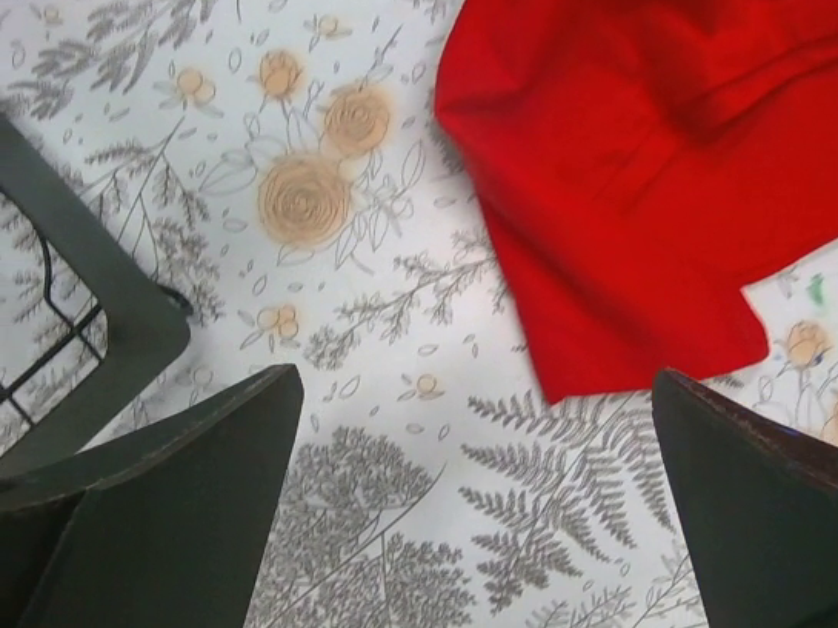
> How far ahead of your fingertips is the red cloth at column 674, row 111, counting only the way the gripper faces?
Something like 12.3 centimeters.
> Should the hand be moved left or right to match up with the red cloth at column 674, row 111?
From what I can see, right.
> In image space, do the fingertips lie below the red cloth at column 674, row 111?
Yes.
